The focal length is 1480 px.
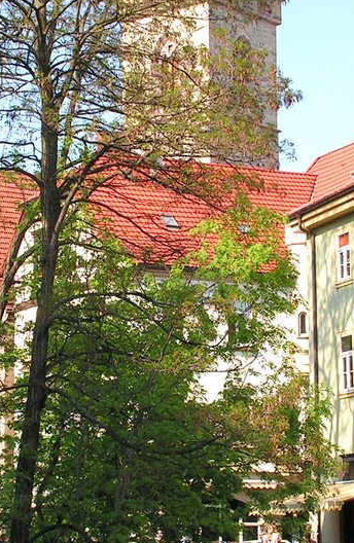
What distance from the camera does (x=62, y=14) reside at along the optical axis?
25.5 m

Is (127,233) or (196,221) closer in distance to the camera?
(127,233)

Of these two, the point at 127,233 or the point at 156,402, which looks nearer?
the point at 156,402

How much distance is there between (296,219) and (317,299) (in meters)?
2.39

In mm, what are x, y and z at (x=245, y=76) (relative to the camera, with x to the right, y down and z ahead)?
(1154, -3286, 25012)

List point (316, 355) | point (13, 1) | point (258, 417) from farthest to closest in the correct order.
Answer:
1. point (316, 355)
2. point (258, 417)
3. point (13, 1)

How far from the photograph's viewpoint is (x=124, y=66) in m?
25.7

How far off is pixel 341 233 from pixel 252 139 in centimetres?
1578

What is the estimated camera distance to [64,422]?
85.5 ft

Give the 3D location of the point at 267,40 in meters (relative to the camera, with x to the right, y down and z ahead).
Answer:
(4.72, -12.10, 77.76)

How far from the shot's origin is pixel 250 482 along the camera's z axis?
39.5 m

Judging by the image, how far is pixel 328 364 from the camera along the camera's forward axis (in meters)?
40.6

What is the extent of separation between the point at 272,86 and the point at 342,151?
63.5ft

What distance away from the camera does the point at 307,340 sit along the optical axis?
43642 mm

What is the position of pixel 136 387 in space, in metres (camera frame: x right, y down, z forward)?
(-0.69, 1.95, 25.03)

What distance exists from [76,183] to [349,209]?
14.3 m

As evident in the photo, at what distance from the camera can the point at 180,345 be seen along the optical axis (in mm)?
27452

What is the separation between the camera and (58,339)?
92.7 feet

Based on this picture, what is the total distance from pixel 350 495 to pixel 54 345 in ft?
33.5

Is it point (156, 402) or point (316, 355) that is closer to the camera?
point (156, 402)

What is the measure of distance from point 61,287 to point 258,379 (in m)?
11.9

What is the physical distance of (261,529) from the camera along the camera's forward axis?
36137mm

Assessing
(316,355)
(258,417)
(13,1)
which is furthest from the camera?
(316,355)
